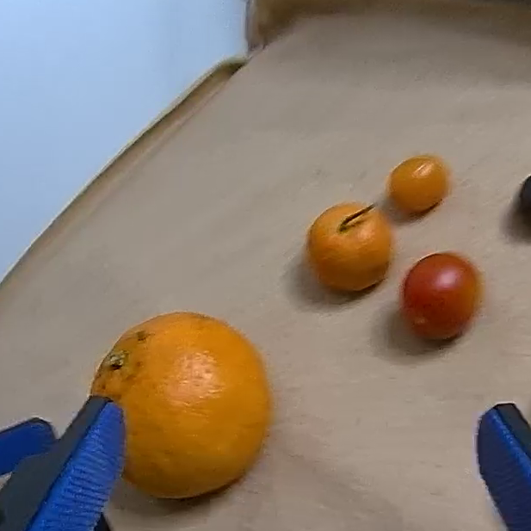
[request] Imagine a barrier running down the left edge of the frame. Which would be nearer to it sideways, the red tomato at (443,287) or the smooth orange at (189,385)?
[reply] The smooth orange
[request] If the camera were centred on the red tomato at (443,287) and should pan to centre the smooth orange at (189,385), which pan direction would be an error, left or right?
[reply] Right
